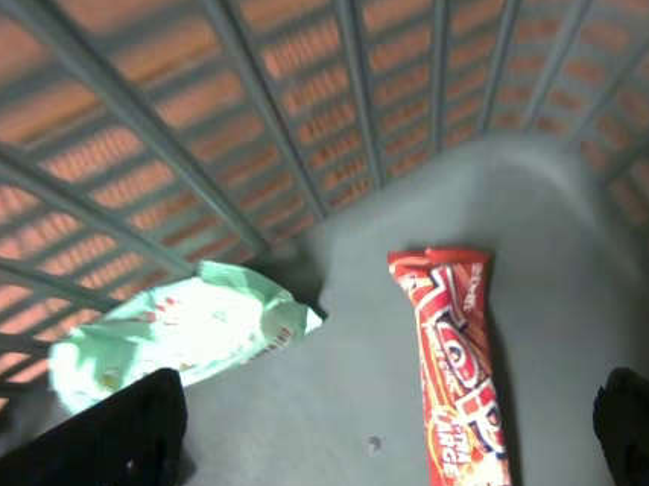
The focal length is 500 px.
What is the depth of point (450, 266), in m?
0.254
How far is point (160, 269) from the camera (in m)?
0.225
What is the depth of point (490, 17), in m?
0.199
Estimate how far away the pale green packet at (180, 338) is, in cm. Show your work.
Physical span ~ 4.9 cm
Edge pixels: (160, 287), (198, 380)
Span in pixels = sqrt((198 - 160)**2 + (380 - 287)**2) = 100 px
Depth = focal length * physical span / span in pixels = 500 * 4.9 / 100 = 24.5 cm
